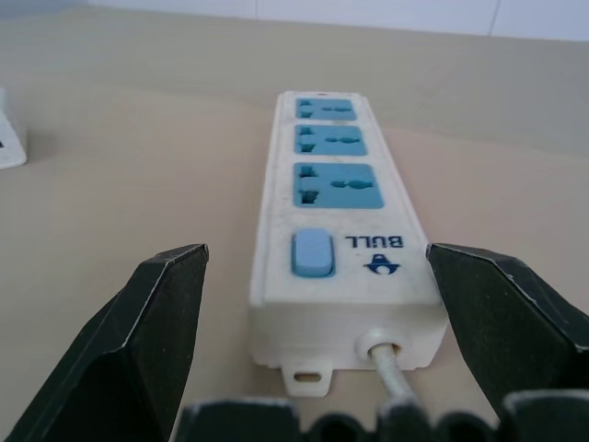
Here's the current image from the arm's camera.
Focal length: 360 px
[INFO] real distance the surface at column 139, row 321 to the surface at column 368, row 144 (mm): 145
[INFO] distance the surface at column 275, row 343 to the surface at column 108, row 310 (mm): 58
[INFO] the surface at column 433, row 308 / the surface at column 396, row 122 distance (mm): 210
[INFO] range to the surface at column 108, row 310 (mm): 64
[INFO] which nearer the surface at column 433, row 308 vs the surface at column 396, row 122: surface at column 433, row 308
[INFO] sensor-to-surface at column 139, row 321 distance (mm): 61
[INFO] more distant: the surface at column 275, row 343 or the surface at column 368, row 144: surface at column 368, row 144
[INFO] distance from camera to the surface at column 357, row 102 (mm): 221
